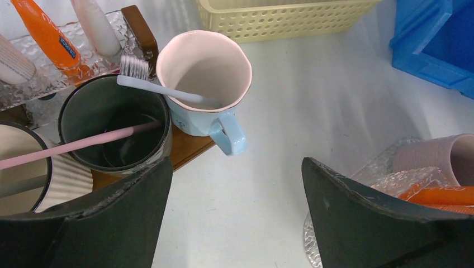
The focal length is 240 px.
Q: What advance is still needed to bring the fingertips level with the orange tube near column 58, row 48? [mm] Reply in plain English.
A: Counting only the direction the gripper points, the orange tube near column 58, row 48 is ahead of the jaw tips by 135mm.
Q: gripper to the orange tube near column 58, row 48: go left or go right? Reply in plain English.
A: The lateral correction needed for the orange tube near column 58, row 48 is to the left.
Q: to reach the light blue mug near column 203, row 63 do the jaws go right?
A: No
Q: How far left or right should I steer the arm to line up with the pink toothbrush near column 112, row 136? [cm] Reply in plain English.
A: The side-to-side move that centers the gripper on the pink toothbrush near column 112, row 136 is 11.6cm to the left.
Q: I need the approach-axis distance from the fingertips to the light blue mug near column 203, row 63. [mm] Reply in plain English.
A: The axial distance from the jaws to the light blue mug near column 203, row 63 is 138mm.
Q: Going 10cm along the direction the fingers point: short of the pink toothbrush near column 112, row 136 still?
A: No
